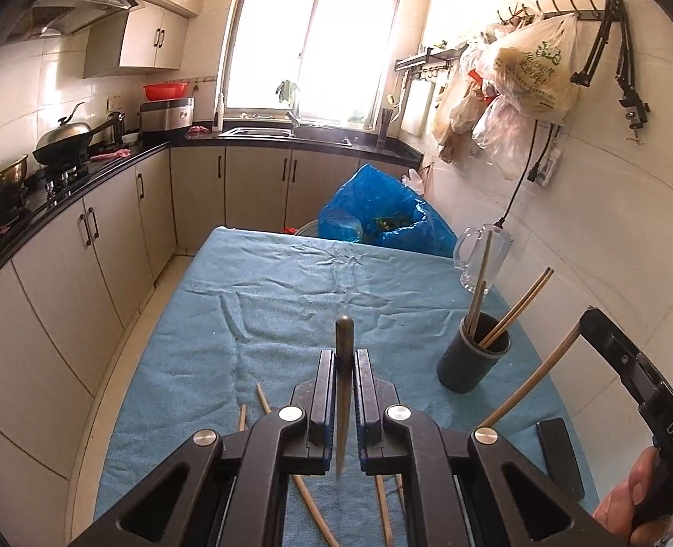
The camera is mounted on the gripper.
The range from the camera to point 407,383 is 37 cm.
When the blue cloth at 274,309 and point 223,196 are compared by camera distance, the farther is point 223,196.
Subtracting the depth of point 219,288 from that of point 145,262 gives 78 cm.
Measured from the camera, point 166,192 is 137 cm away.
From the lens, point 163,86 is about 125 cm away.
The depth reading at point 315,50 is 153 cm.
